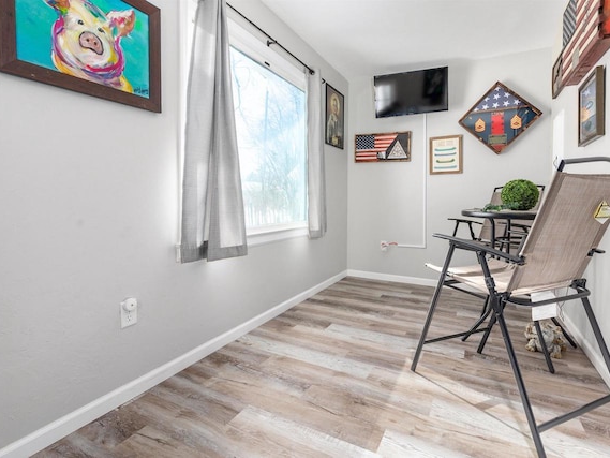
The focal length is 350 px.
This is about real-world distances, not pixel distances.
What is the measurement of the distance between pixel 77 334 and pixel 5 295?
1.03ft

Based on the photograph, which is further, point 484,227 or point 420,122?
point 420,122

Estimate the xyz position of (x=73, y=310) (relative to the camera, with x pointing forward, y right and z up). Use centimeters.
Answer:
(141, -93, -33)

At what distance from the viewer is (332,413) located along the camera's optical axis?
4.98 ft

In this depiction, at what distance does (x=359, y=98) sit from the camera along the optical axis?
13.4 ft

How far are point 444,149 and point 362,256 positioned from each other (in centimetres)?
152

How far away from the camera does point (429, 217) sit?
3.80m

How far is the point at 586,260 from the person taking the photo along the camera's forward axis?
1.46 m

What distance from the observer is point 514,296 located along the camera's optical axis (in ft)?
4.60

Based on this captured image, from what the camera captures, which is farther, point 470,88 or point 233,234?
point 470,88

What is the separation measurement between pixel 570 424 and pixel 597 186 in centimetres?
99

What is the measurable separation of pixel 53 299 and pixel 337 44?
2991 mm

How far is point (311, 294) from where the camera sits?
3382 millimetres

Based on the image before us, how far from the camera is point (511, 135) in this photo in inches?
131

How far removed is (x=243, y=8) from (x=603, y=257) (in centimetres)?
265

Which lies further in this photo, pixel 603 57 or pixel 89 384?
pixel 603 57

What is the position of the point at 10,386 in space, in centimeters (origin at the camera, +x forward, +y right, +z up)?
(123, -103, -55)

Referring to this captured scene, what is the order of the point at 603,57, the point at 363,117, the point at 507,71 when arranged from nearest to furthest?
the point at 603,57, the point at 507,71, the point at 363,117

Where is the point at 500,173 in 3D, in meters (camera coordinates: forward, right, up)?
(3.45, 1.97, 0.56)

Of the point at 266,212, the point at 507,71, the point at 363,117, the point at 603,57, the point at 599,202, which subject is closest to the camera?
the point at 599,202

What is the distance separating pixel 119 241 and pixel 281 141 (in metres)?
1.64

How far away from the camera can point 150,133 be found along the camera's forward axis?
1711mm

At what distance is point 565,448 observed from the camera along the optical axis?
4.20 feet
